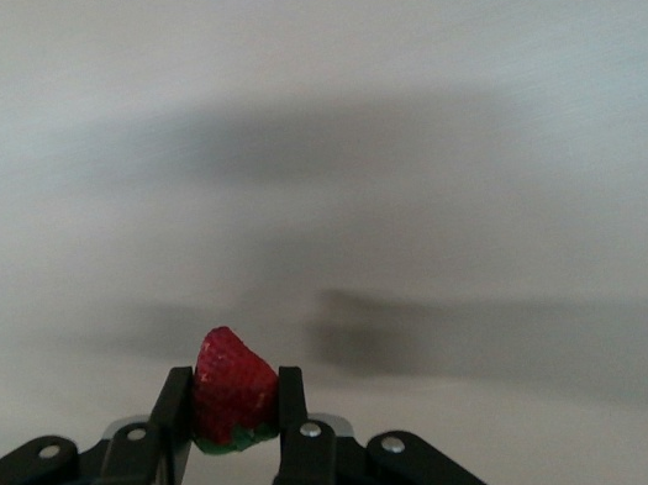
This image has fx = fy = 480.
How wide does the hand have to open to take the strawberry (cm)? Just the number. 2.6
